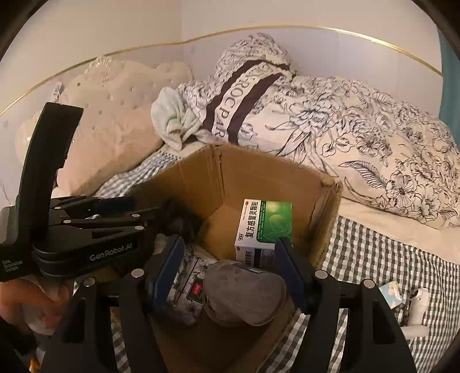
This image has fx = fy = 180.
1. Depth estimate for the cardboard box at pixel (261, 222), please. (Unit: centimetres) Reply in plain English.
Roughly 24.5cm.
